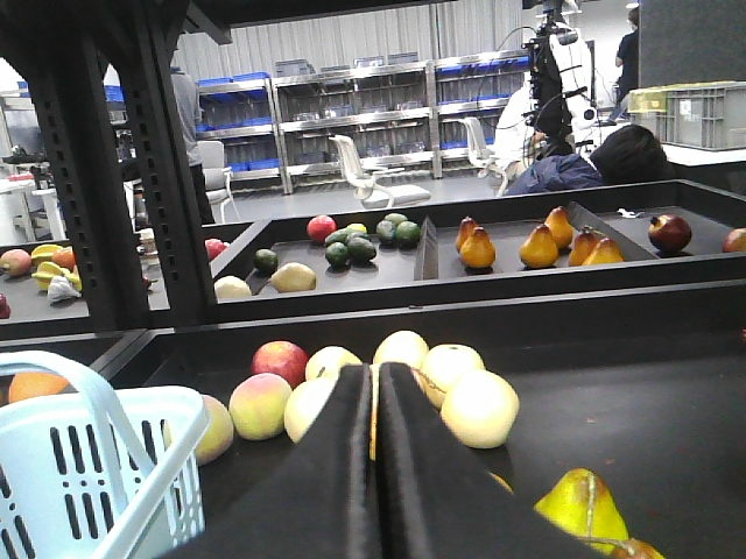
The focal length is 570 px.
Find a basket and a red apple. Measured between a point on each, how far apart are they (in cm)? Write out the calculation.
Basket: at (82, 488), depth ≈ 51.0 cm
Red apple: at (322, 226), depth ≈ 156.7 cm
Difference in the image plane ≈ 32.1 cm
Depth difference = 156.7 − 51.0 = 105.7 cm
Total distance = √(difference in the image plane² + depth difference²) = √(32.1² + 105.7²) = 110.5 cm
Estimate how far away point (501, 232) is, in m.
1.517
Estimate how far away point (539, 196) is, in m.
1.598
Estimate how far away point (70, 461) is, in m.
0.506
